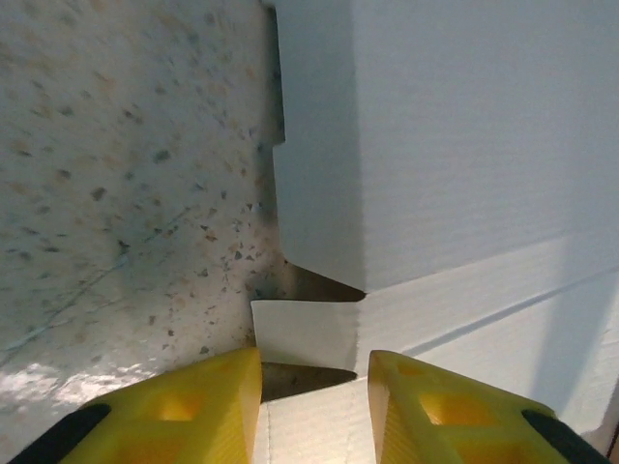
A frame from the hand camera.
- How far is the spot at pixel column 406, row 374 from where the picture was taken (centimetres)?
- 7.6 centimetres
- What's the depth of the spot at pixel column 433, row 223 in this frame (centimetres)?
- 13.2 centimetres
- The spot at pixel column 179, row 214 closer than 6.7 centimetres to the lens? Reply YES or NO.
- NO
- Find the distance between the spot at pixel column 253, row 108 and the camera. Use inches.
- 4.5 inches
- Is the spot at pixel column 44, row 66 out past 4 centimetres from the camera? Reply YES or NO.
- YES
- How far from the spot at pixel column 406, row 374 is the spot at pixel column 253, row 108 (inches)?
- 3.3 inches
